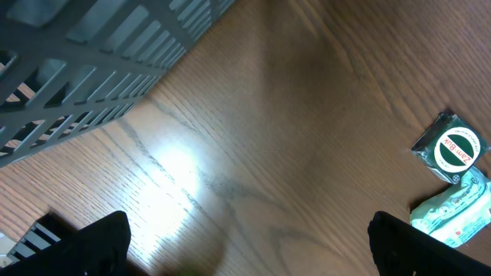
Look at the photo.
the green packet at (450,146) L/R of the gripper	right
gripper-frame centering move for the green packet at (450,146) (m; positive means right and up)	0.245, -0.067
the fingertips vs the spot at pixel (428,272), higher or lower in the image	higher
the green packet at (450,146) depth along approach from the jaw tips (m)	0.193
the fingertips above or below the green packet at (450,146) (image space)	below
